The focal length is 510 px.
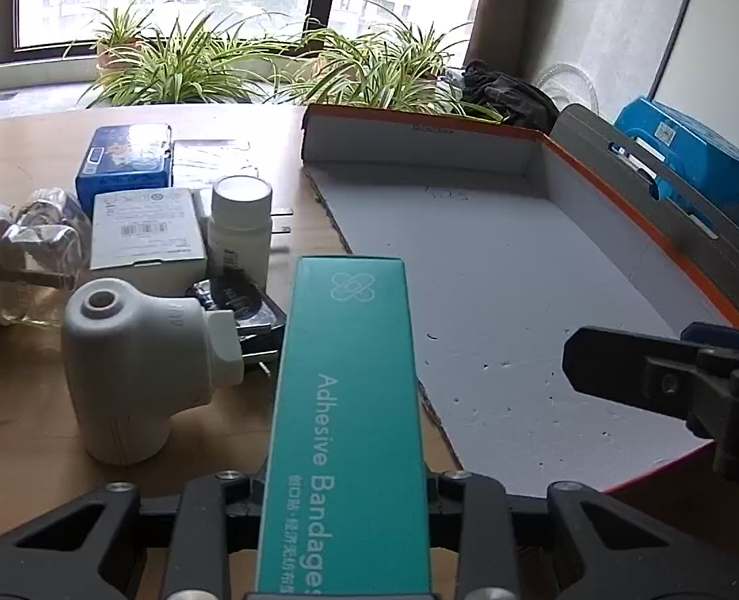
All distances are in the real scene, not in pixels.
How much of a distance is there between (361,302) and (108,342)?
0.278ft

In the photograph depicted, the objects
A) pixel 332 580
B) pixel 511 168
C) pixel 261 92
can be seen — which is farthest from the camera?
pixel 261 92

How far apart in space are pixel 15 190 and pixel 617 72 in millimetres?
1510

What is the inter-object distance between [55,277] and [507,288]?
0.25 metres

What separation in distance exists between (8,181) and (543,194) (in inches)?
17.68

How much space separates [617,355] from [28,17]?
6.822 feet

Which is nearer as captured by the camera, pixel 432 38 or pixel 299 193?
pixel 299 193

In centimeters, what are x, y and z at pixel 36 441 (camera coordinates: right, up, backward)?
(-13.3, -5.5, -16.5)

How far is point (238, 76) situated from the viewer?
117.2cm

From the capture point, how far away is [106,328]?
0.478 ft

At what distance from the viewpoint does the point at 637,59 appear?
118.4 centimetres

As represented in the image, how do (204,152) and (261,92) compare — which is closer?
(204,152)

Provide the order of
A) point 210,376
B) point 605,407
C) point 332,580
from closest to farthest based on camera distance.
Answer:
point 332,580 < point 210,376 < point 605,407

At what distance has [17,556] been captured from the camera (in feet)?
0.18

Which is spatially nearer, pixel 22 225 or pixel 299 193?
pixel 22 225

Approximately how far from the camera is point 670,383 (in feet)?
0.34

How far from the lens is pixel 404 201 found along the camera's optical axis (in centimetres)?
36.5

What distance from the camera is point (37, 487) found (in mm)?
151

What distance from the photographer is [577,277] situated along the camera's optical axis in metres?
0.34

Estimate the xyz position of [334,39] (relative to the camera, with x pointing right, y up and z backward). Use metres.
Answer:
(-0.103, 0.855, -1.502)

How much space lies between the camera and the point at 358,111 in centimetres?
37.2

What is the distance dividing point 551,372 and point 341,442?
19.5 centimetres

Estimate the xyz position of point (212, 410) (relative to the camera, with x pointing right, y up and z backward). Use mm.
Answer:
(-65, -45, -199)
